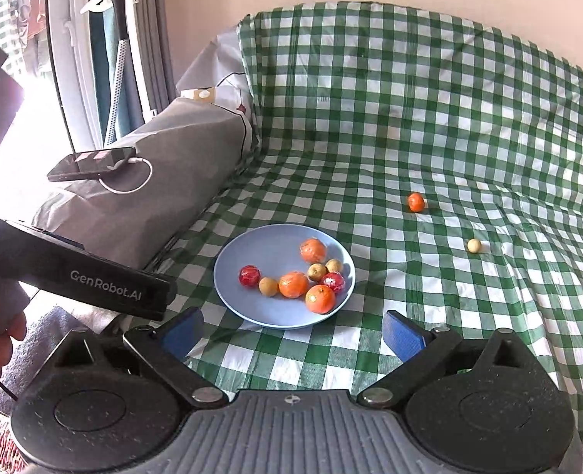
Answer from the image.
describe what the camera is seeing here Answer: A gripper's two dark jaws face a green and white checked cloth with a plate of small round fruit-like items on it, two more loose items to the right, and grey fabric on the left.
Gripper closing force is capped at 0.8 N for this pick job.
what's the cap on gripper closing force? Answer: The closing force is capped at 0.8 N.
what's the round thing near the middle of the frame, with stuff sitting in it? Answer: a light blue-grey plate
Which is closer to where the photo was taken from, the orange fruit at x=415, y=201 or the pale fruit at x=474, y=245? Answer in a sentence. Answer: The pale fruit is closer.
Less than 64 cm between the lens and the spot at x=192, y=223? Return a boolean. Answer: True
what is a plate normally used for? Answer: It's used for holding and serving food.
